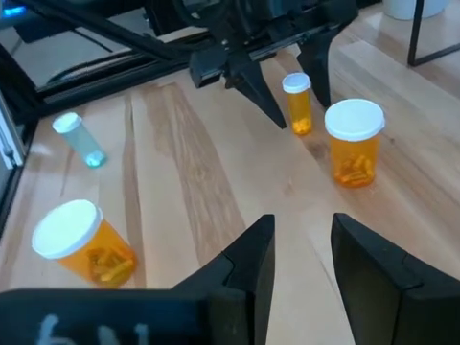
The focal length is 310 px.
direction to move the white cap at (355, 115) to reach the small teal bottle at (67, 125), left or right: left
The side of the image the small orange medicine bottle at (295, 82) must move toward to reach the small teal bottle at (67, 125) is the left.
